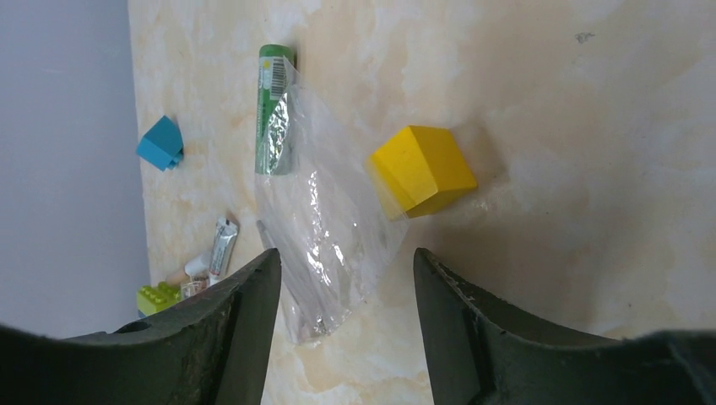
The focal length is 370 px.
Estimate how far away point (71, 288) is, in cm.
43.7
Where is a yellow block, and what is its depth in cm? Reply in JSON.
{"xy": [419, 162], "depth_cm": 11.8}
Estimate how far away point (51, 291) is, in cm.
42.4
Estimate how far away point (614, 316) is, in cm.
10.5
